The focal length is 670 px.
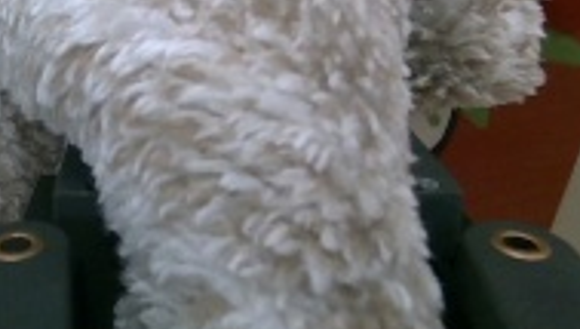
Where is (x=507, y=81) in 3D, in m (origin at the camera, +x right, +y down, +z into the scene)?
(0.030, -0.012, 0.098)

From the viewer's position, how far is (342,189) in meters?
0.069

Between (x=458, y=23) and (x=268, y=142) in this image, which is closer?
(x=268, y=142)

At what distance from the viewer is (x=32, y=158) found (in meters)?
0.098

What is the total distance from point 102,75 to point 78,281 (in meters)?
0.024

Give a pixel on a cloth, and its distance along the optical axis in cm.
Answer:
(201,59), 6.9 cm

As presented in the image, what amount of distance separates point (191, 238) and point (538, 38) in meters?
0.058

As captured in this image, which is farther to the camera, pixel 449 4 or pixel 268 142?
pixel 449 4

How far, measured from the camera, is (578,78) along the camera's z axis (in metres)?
0.129

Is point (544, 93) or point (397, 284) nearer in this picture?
point (397, 284)

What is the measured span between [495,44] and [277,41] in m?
0.038

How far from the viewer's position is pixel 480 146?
14.4 cm

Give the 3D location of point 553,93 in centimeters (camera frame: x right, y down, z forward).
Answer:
(4.8, -1.3, 13.2)

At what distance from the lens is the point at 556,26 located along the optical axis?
100 mm

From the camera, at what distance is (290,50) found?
7.1cm

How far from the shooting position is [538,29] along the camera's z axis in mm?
96

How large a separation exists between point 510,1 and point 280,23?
0.037 metres

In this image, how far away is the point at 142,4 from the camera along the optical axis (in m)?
0.071
